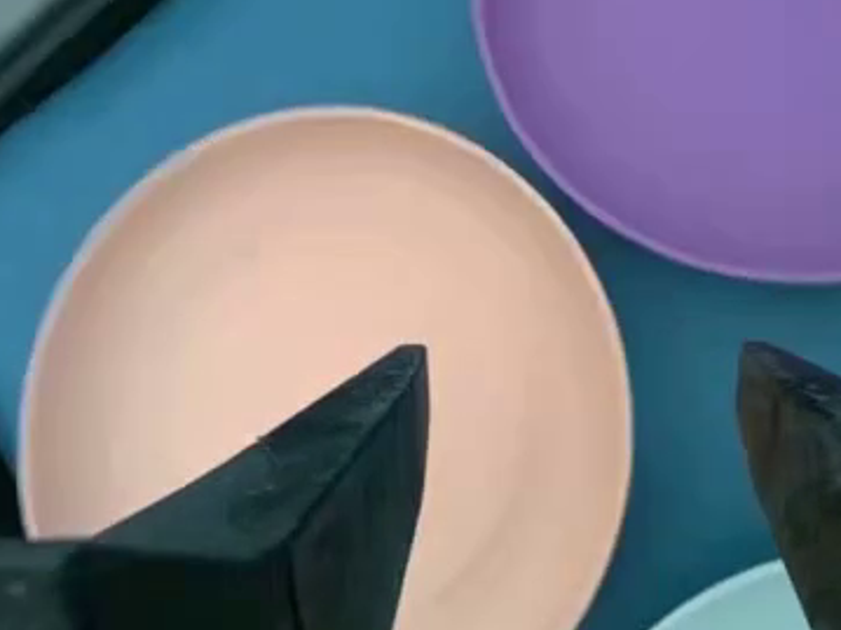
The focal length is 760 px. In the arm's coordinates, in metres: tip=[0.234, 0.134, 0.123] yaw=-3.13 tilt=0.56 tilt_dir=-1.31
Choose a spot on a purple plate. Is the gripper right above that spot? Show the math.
Purple plate: at (828, 26)
Going straight down, the gripper lands at: (624, 379)
Gap right in the picture ≈ 0.066 m
Gap up in the picture ≈ 0.108 m
Picture right, in the arm's axes = (cos(yaw), sin(yaw)) = (cos(-3.13), sin(-3.13)) = (-1.000, -0.012)
Picture up, in the arm's axes = (-sin(yaw), cos(yaw)) = (0.012, -1.000)
Move = gap right * picture right + gap up * picture up = 0.066 * (-1.000, -0.012) + 0.108 * (0.012, -1.000) = (-0.065, -0.109) m
Goal = tip + move = (0.234, 0.134) + (-0.065, -0.109) = (0.169, 0.025) m
Distance to move = sqrt((-0.065)^2 + (-0.109)^2) = 0.127 m
Lined up (within 0.02 m)? 0.127 >= 0.02, so no
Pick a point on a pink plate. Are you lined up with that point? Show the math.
Pink plate: at (315, 329)
Going straight down, the gripper lands at: (624, 379)
Gap right in the picture ≈ -0.105 m
Gap up in the picture ≈ 0.017 m
Picture right, in the arm's axes = (cos(yaw), sin(yaw)) = (cos(-3.13), sin(-3.13)) = (-1.000, -0.012)
Picture up, in the arm's axes = (-sin(yaw), cos(yaw)) = (0.012, -1.000)
Move = gap right * picture right + gap up * picture up = -0.105 * (-1.000, -0.012) + 0.017 * (0.012, -1.000) = (0.105, -0.016) m
Goal = tip + move = (0.234, 0.134) + (0.105, -0.016) = (0.339, 0.118) m
Distance to move = sqrt(0.105^2 + (-0.016)^2) = 0.106 m
Lined up (within 0.02 m)? 0.106 >= 0.02, so no
